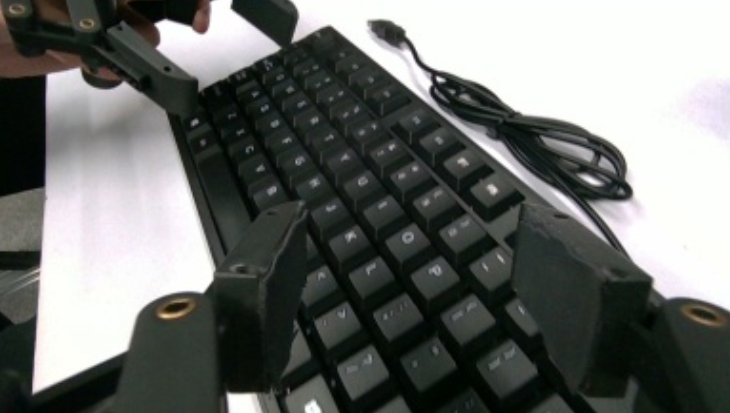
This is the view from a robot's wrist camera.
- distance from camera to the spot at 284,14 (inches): 8.9
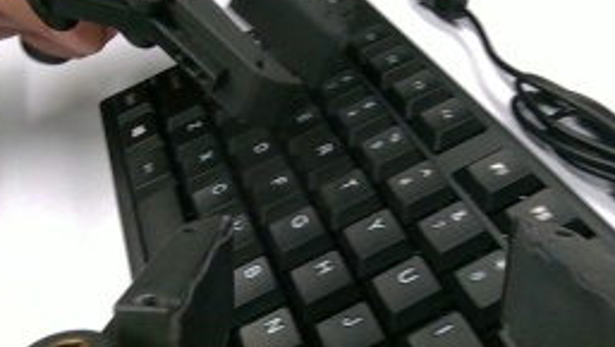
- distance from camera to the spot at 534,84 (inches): 7.3
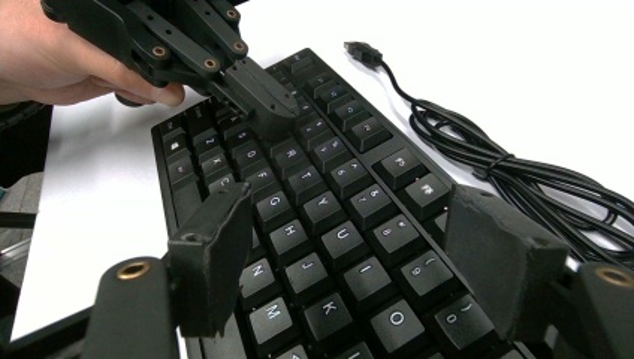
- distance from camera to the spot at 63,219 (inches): 8.2
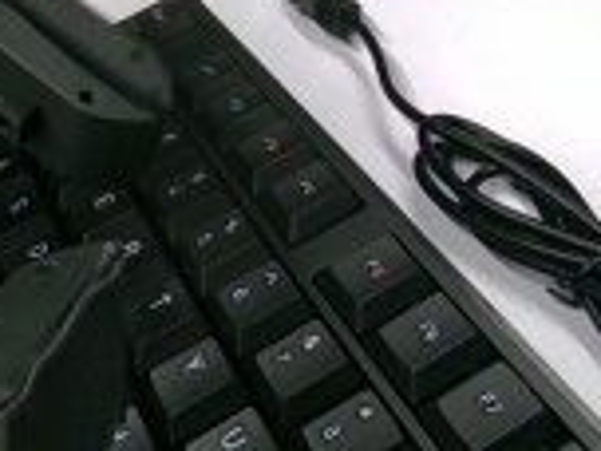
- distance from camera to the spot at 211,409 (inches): 6.3
